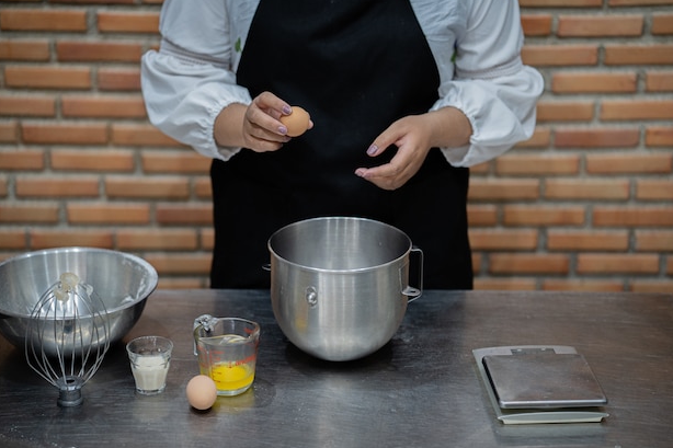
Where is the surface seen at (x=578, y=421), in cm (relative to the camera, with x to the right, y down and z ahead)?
(31, 25, 115)

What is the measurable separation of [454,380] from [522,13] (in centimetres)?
123

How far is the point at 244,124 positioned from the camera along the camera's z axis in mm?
1524

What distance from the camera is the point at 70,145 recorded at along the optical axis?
2.28m

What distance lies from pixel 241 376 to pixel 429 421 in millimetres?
259

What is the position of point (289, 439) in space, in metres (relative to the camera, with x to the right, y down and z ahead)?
(-0.06, 0.27, 1.10)

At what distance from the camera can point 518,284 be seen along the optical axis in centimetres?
239

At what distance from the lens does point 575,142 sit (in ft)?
7.43

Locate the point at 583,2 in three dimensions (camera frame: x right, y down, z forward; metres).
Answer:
(0.60, -0.54, 2.17)

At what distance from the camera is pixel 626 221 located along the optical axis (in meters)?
2.32

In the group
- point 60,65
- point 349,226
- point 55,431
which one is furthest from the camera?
point 60,65

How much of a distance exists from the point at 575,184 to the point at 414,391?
1.23 meters

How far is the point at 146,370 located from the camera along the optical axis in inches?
47.1

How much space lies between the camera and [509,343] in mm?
1373

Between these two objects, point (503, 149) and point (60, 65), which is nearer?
point (503, 149)

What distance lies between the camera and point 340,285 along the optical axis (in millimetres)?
1193

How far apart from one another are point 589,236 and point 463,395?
4.06ft

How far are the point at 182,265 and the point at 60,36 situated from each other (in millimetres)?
655

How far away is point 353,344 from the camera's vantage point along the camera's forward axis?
124cm

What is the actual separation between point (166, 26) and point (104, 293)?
0.55m

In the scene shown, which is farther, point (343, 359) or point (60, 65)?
point (60, 65)

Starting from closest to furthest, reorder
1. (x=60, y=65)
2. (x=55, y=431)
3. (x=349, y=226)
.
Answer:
1. (x=55, y=431)
2. (x=349, y=226)
3. (x=60, y=65)

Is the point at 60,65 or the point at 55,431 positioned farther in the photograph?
the point at 60,65
